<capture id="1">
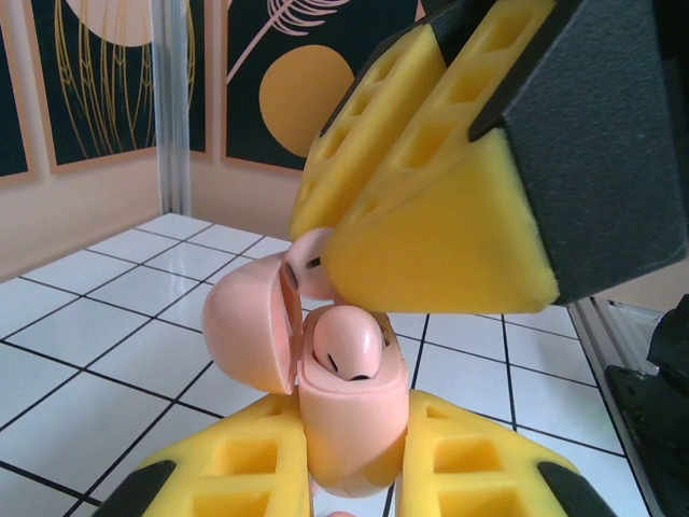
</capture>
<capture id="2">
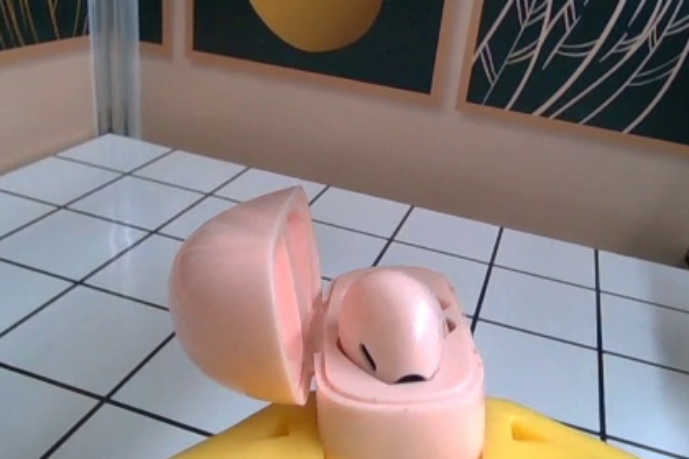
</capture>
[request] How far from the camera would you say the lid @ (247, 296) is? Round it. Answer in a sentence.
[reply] In camera coordinates, the lid @ (247, 296) has a depth of 7 cm.
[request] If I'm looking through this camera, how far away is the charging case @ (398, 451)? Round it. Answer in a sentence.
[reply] Seen from the camera, the charging case @ (398, 451) lies at a depth of 7 cm.
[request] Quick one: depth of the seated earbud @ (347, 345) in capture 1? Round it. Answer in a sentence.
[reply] The z-distance from the camera to the seated earbud @ (347, 345) in capture 1 is 7 cm.
